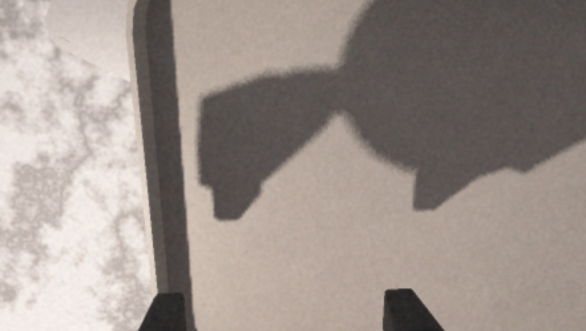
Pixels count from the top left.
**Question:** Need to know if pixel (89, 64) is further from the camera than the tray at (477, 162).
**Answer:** no

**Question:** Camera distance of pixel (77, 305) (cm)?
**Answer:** The camera is 20.6 cm from pixel (77, 305).

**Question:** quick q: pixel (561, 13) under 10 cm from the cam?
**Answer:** no

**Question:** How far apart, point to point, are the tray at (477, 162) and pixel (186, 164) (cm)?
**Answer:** My estimate is 11.7 cm.

